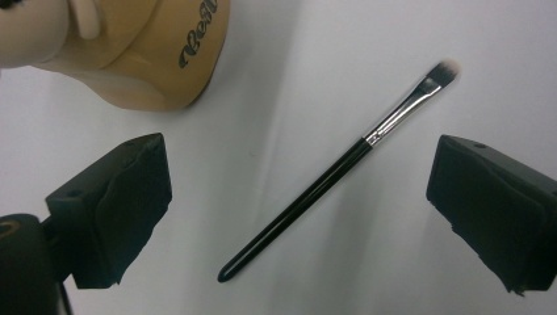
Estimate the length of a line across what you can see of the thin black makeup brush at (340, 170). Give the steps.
Physical size ~ 15.6 cm
Opposite edges: (222, 282), (453, 64)
Size in pixels = sqrt((453 - 222)**2 + (282 - 64)**2) = 318 px
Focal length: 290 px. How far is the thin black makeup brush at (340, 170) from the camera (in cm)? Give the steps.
Depth = focal length * physical size / size in pixels = 290 * 15.6 / 318 = 14.2 cm
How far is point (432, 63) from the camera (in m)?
0.133
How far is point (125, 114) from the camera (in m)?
0.157
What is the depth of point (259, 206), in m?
0.148
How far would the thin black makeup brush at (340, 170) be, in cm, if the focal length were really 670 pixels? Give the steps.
Depth = focal length * physical size / size in pixels = 670 * 15.6 / 318 = 32.9 cm
